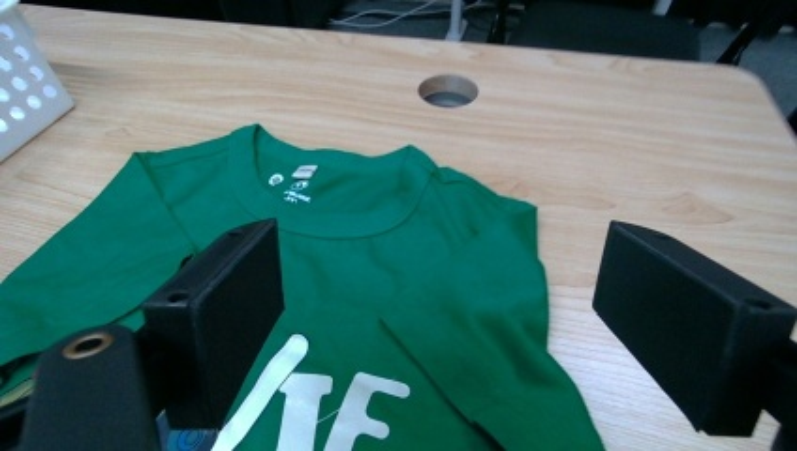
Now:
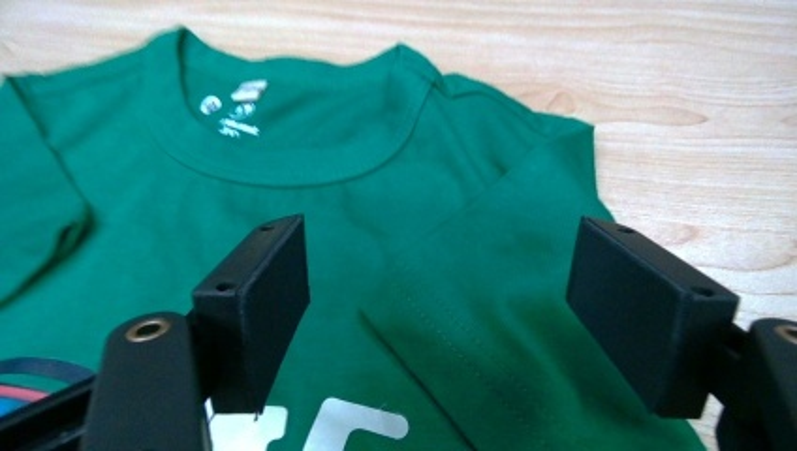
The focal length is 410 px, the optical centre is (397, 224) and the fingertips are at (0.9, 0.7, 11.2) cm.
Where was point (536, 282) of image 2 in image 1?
[493, 304]
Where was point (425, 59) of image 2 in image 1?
[427, 156]
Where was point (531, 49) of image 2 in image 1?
[500, 152]
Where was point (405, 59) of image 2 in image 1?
[413, 156]
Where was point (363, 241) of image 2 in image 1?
[382, 276]
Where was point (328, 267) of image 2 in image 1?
[358, 292]
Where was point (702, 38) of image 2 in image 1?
[617, 150]
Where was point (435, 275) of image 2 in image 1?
[430, 298]
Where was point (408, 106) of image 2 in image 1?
[415, 188]
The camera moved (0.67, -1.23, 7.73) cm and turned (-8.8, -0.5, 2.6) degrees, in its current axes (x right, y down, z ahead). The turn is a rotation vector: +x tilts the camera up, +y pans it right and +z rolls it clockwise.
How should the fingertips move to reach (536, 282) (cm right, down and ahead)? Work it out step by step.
Match in image 1: (493, 304)
Lens distortion: small
Without the rotation = (493, 304) rotated by (8.8, 0.5, -2.6) degrees = (497, 236)
Disparity in y = 236 − 282 = -46 px
Pixels from centre = 236 − 224 = 12 px
Depth = (focal length × move down − pixels from centre × move ahead) ÷ disparity = (410 × (-1.23) − 12 × 7.73) ÷ (-46) = (-504.3 − 92.76) ÷ (-46) = -597.06 ÷ (-46) = 13.0 cm
Right of the camera = (x − centre x) × depth ÷ focal length = (536 − 397) × 13.0 ÷ 410 = 4.4 cm
Down from the camera = (y − centre y) × depth ÷ focal length = (282 − 224) × 13.0 ÷ 410 = 1.8 cm
From the fingertips = (right, down, depth) − fingertips = (4.4, 1.8, 13.0) − (0.9, 0.7, 11.2) = (3.5, 1.1, 1.8) cm
Between the fingers? maybe
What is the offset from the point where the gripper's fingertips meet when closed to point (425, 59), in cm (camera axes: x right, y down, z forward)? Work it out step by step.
Match in image 1: (427, 156)
Lens distortion: small
Without the rotation = (427, 156) rotated by (8.8, 0.5, -2.6) degrees = (427, 88)
Disparity in y = 88 − 59 = 29 px
Pixels from centre = 88 − 224 = -136 px
Depth = (focal length × move down − pixels from centre × move ahead) ÷ disparity = (410 × (-1.23) − (-136) × 7.73) ÷ 29 = (-504.3 − (-1051.28)) ÷ 29 = 546.98 ÷ 29 = 18.9 cm
Right of the camera = (x − centre x) × depth ÷ focal length = (425 − 397) × 18.9 ÷ 410 = 1.3 cm
Down from the camera = (y − centre y) × depth ÷ focal length = (59 − 224) × 18.9 ÷ 410 = -7.6 cm
From the fingertips = (right, down, depth) − fingertips = (1.3, -7.6, 18.9) − (0.9, 0.7, 11.2) = (0.4, -8.3, 7.7) cm
Between the fingers? no
